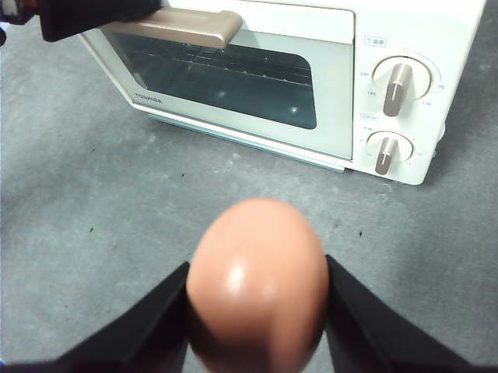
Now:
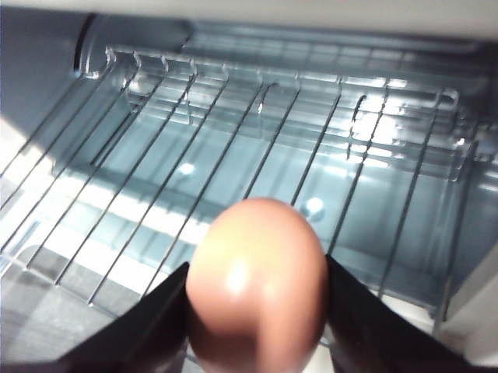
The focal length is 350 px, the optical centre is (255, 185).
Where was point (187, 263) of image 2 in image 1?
on the gripper
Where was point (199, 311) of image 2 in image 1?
moved
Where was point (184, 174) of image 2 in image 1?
[222, 97]
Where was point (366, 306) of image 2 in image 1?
on the gripper
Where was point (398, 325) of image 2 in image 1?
on the gripper
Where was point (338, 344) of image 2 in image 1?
on the gripper
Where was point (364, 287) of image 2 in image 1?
on the gripper
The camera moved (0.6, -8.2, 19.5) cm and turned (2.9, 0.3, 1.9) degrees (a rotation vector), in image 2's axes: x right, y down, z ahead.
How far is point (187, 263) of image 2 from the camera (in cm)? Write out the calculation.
In image 1: it moves with the camera, so can't triangulate
Depth by eye ≈ 11.8 cm
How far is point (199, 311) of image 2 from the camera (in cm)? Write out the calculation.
In image 1: it moved, so can't triangulate
Depth by eye ≈ 9.0 cm
